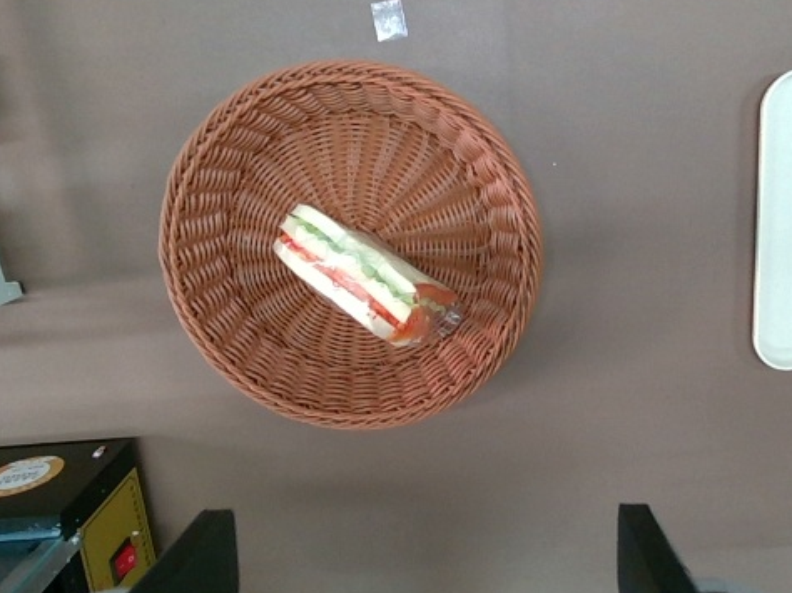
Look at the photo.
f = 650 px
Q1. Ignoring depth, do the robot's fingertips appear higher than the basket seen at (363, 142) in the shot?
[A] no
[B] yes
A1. A

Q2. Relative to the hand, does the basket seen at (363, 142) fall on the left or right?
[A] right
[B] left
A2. B

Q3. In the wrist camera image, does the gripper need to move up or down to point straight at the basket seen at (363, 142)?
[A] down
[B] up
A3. B

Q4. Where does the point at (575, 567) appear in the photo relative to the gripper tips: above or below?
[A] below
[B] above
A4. A

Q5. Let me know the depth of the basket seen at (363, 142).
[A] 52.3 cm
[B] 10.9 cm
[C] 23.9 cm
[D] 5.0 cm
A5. A

